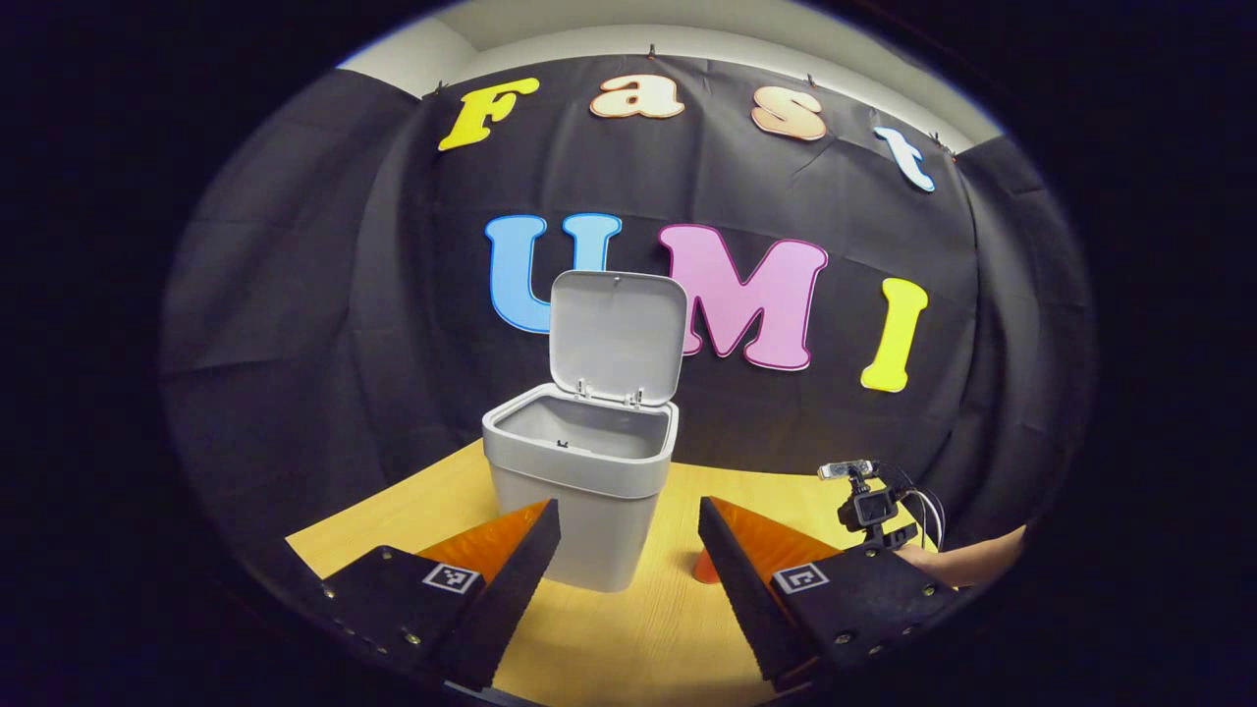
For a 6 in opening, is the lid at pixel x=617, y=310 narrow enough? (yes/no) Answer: No.
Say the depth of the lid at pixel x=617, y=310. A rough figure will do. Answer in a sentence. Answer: The distance between the lens and the lid at pixel x=617, y=310 is 43 cm.
